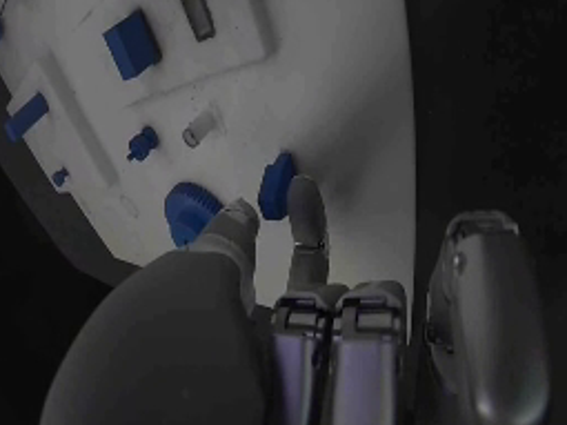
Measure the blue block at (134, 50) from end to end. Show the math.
True span ~ 2.1 cm
Edge pixels: (121, 20), (143, 69)
Span in the image = sqrt((143 - 121)**2 + (69 - 20)**2) = 54 px
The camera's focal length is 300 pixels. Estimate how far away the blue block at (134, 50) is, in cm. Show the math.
Distance = focal length * true span / span in the image = 300 * 2.1 / 54 = 11.7 cm
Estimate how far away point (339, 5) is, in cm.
8.8
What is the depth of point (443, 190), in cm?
11.6
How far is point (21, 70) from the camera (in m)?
0.22
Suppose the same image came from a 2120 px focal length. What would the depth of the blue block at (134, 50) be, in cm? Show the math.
Distance = focal length * true span / span in the image = 2120 * 2.1 / 54 = 82.4 cm
